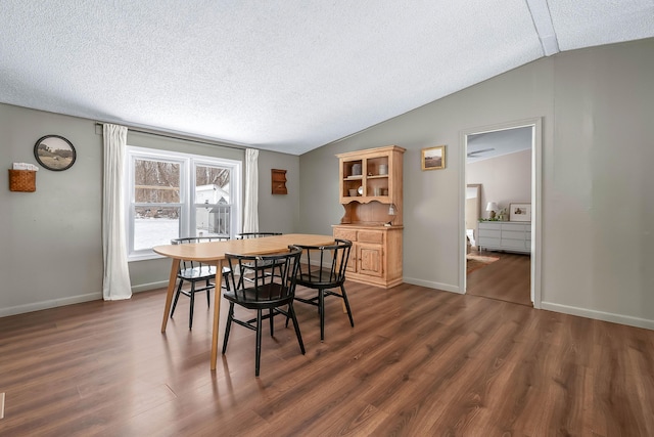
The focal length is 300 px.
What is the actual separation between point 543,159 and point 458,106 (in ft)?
3.98

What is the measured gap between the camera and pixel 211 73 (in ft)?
9.37

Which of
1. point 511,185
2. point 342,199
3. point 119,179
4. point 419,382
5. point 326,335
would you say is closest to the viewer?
point 419,382

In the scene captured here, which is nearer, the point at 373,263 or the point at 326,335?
the point at 326,335

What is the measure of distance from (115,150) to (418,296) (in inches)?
163

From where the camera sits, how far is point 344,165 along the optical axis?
488cm

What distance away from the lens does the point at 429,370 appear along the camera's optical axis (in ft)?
6.85

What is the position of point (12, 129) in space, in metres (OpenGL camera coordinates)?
(-3.22, 0.91, -3.10)

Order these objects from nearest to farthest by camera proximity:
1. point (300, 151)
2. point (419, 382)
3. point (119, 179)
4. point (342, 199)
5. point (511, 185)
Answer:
point (419, 382) < point (119, 179) < point (342, 199) < point (300, 151) < point (511, 185)

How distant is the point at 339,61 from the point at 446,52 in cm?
108

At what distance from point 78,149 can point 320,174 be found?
347 cm

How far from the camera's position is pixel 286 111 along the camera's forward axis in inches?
153

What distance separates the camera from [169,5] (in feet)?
6.70

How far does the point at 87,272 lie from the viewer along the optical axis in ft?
11.7

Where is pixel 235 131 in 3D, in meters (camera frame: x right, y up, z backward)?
(-1.31, 1.24, -4.32)

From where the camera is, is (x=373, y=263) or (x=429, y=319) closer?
(x=429, y=319)

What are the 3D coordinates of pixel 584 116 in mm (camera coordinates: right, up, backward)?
(2676, 1064, -3145)

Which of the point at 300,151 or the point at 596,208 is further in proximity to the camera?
the point at 300,151

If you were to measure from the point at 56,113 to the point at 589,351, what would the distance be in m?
5.59

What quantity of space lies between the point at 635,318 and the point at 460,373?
222cm

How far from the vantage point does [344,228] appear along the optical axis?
4652 mm

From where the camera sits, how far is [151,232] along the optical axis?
13.8 feet

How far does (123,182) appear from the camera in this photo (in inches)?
147
